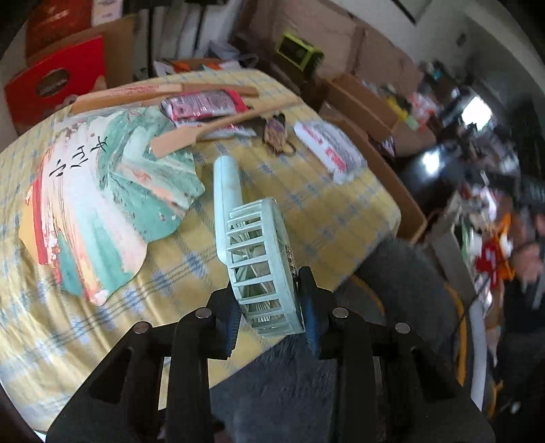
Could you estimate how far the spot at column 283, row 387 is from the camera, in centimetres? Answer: Estimated at 12.1 centimetres.
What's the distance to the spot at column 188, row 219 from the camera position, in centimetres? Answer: The depth is 16.9 centimetres.
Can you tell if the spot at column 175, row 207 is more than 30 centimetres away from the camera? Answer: No.
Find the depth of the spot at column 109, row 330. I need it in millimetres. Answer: Maybe 104 millimetres.
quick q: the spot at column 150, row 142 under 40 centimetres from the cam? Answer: Yes.
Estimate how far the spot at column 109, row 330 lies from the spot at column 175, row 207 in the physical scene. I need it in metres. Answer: Close to 0.114 metres.
